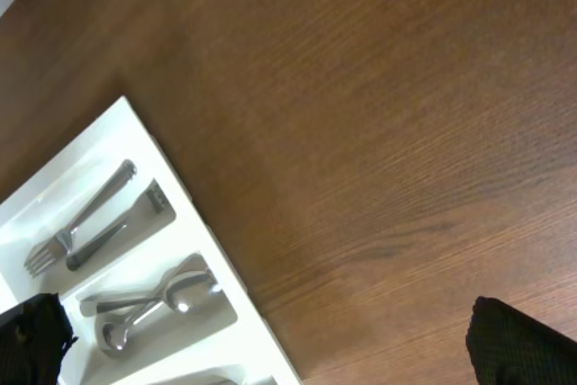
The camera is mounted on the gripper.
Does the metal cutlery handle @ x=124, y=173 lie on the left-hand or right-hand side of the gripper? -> left
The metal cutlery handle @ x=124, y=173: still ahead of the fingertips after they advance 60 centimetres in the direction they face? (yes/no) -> no
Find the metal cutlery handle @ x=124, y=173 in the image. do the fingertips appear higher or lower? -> lower
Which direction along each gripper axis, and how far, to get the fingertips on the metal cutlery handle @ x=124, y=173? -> left 14.3 centimetres, down 11.8 centimetres, forward 31.1 centimetres
